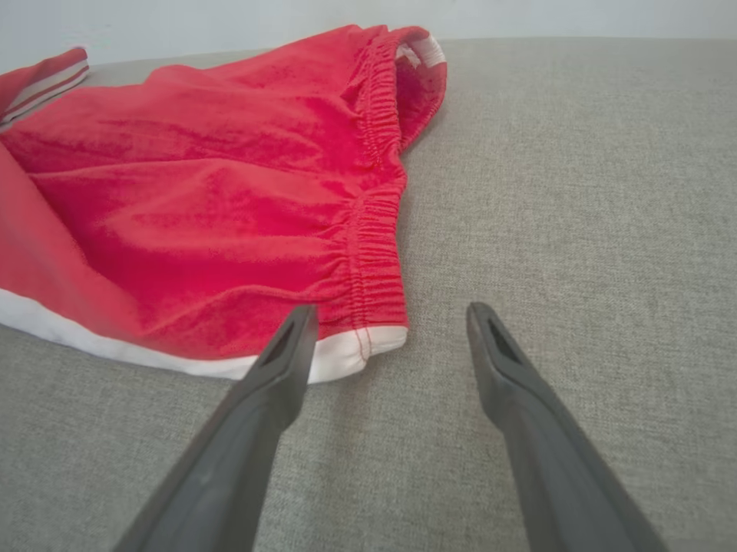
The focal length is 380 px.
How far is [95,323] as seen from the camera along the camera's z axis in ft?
0.469

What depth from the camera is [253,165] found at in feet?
0.545

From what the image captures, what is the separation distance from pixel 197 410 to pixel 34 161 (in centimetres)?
15.7

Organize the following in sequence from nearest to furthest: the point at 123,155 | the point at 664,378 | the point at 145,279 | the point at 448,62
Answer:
the point at 664,378, the point at 145,279, the point at 123,155, the point at 448,62

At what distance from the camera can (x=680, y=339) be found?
0.117 metres

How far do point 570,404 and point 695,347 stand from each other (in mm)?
49

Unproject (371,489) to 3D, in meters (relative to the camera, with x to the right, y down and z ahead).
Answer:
(0.001, 0.066, 0.115)

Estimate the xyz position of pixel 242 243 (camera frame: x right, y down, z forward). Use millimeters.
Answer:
(-45, -12, 139)

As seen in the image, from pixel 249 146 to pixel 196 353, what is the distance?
0.099 m

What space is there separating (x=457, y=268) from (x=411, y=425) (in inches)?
2.49

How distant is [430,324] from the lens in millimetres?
140

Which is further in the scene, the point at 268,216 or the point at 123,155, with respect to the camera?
the point at 123,155

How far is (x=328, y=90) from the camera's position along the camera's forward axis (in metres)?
0.202

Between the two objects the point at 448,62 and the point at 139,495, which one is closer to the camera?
the point at 139,495

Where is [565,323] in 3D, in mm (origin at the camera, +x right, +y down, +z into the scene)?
(71, 17, 129)

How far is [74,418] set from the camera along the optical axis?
0.152 meters

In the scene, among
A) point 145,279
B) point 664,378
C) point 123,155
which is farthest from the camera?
point 123,155

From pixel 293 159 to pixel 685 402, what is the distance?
0.181 m

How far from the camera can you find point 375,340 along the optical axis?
11.8 centimetres

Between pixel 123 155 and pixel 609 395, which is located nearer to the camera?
pixel 609 395

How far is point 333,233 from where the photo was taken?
0.138 metres

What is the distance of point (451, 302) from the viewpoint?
142mm

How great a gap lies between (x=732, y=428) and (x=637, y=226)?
0.266 ft
